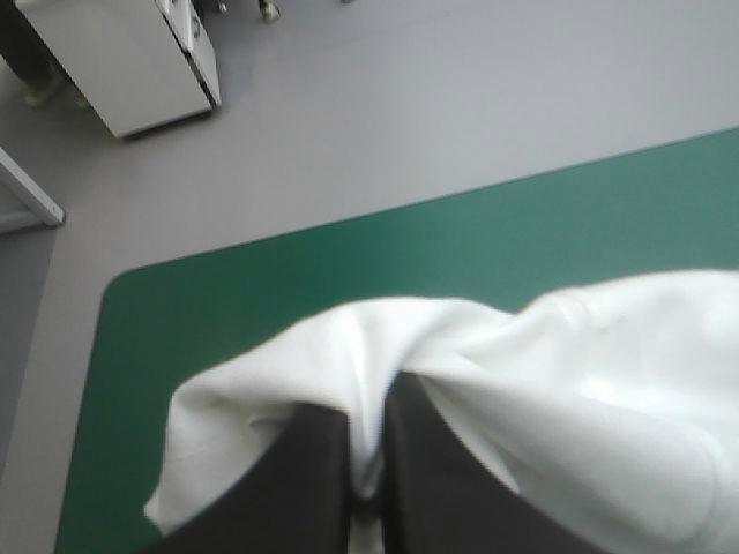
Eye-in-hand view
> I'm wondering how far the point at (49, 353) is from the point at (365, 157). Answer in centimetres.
Around 116.4 centimetres, point to point.
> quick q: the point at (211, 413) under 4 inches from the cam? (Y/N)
N
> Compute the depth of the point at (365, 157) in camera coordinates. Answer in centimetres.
197.5 centimetres from the camera.
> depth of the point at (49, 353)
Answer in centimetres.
172.3 centimetres from the camera.
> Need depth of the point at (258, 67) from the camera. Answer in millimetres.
2468 millimetres, roughly.
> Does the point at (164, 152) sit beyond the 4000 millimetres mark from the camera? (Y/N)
N
